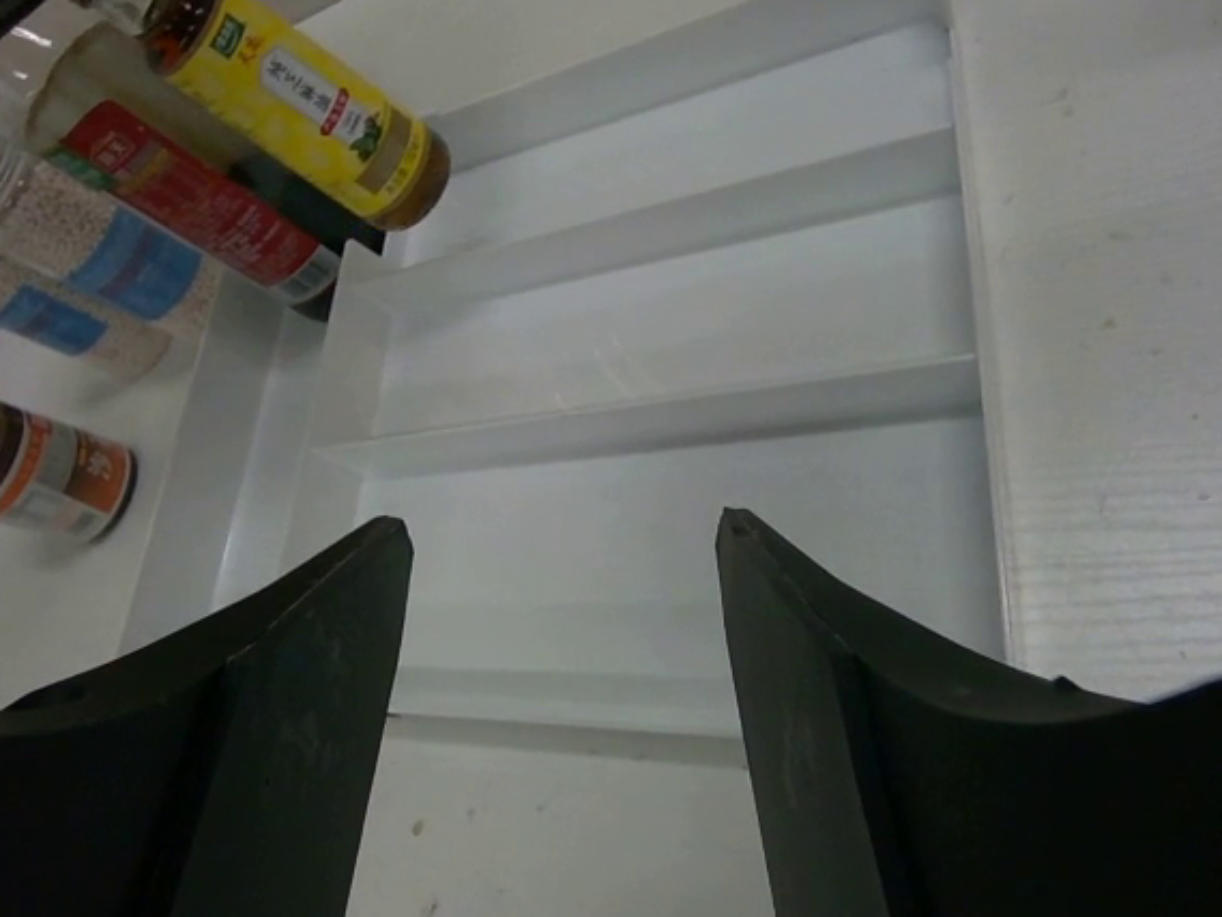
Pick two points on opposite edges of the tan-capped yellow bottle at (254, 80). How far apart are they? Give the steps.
Real size ≈ 3.9 cm
Edges: (225, 122), (293, 26)
Apparent size = √((293 − 225)² + (122 − 26)²) = 118 px
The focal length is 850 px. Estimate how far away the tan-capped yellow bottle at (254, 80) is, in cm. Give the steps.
Depth = focal length × real size ÷ apparent size = 850 × 3.9 ÷ 118 = 28.1 cm
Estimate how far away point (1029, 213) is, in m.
0.270
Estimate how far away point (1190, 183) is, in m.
0.249
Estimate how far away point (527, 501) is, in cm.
32.9
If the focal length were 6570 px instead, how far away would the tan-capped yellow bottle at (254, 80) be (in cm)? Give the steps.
Depth = focal length × real size ÷ apparent size = 6570 × 3.9 ÷ 118 = 217.1 cm
